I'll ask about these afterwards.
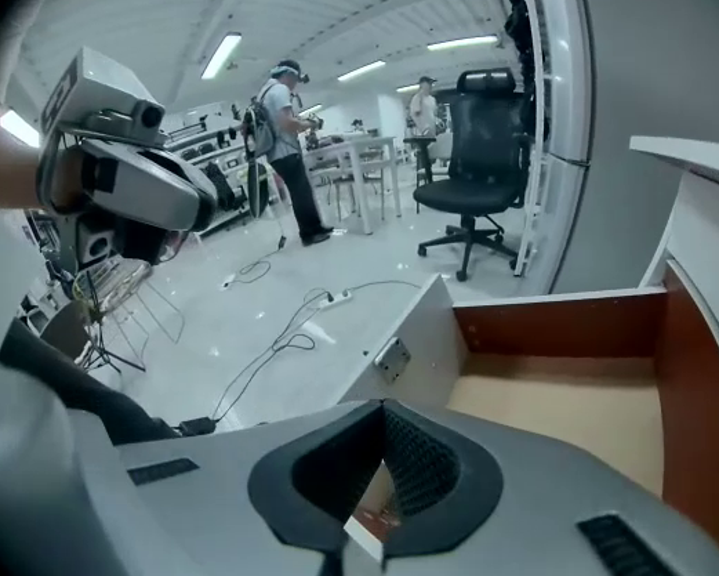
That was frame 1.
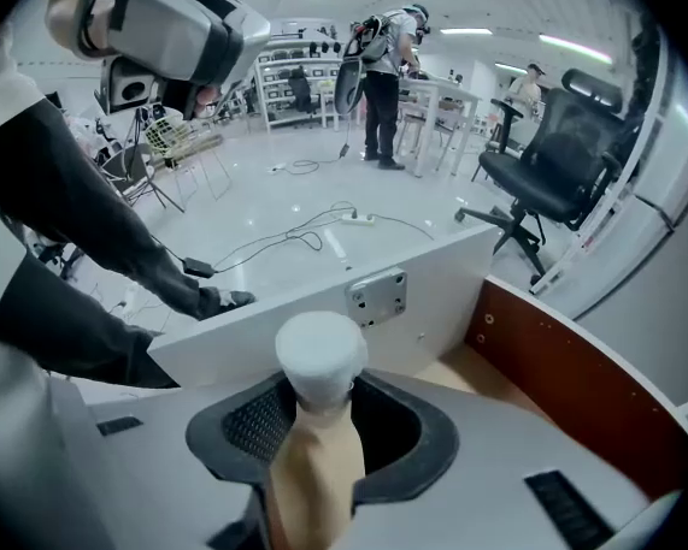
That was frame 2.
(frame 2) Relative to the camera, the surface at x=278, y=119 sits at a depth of 2.61 m.
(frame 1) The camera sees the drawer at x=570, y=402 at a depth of 0.15 m.
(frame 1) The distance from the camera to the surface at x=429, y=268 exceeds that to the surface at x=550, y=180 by 0.75 m.
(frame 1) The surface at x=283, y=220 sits 2.84 m from the camera.
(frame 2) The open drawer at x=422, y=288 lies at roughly 0.14 m from the camera.
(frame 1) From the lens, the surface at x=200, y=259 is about 2.39 m away.
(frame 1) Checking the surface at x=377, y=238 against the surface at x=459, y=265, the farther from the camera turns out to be the surface at x=377, y=238.
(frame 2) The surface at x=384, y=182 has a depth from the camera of 1.37 m.
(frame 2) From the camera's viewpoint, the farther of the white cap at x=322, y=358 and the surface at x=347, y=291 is the surface at x=347, y=291.
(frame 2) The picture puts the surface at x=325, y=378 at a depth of 0.07 m.
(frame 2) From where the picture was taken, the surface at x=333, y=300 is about 0.11 m away.
